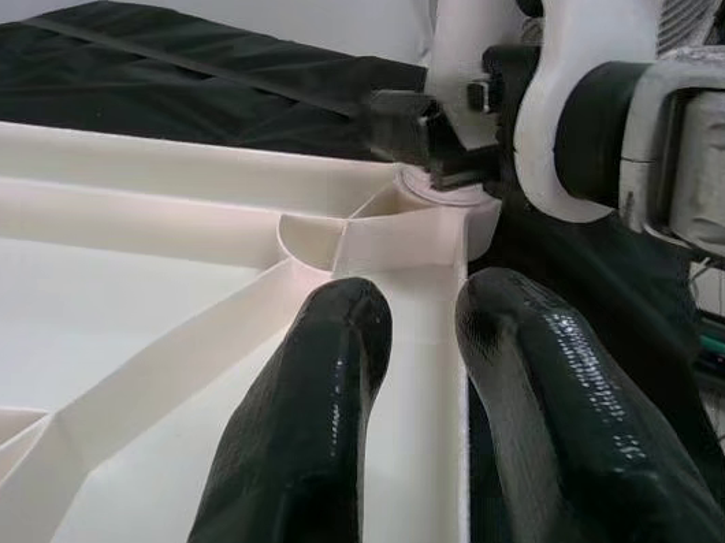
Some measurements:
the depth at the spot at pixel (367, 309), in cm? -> 9 centimetres.
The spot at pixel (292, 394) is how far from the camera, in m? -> 0.06 metres.
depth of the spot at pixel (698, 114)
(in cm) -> 13 centimetres.
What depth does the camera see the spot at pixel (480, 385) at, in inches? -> 4 inches.
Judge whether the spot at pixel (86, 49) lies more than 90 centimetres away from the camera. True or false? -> False.
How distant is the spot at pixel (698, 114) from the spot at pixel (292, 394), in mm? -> 118 millimetres.
